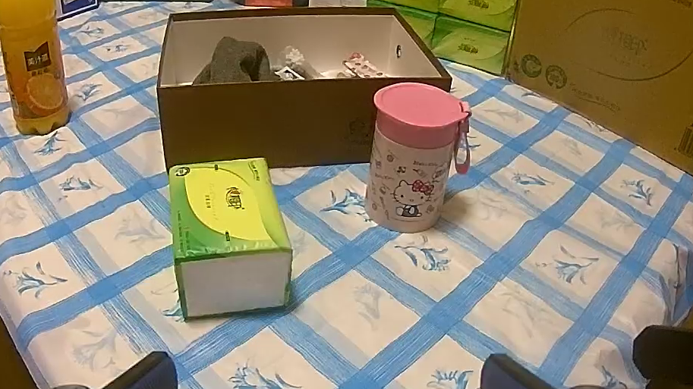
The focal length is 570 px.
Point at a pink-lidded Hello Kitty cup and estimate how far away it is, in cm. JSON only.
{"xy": [415, 157], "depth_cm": 55.4}
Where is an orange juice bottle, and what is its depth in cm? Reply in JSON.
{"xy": [30, 39], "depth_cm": 64.6}
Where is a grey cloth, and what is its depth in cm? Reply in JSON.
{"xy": [235, 62], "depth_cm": 67.0}
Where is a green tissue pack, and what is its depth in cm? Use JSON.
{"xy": [229, 234], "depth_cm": 47.0}
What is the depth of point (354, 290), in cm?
54.2
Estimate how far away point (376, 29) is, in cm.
83.8
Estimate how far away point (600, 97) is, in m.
0.803
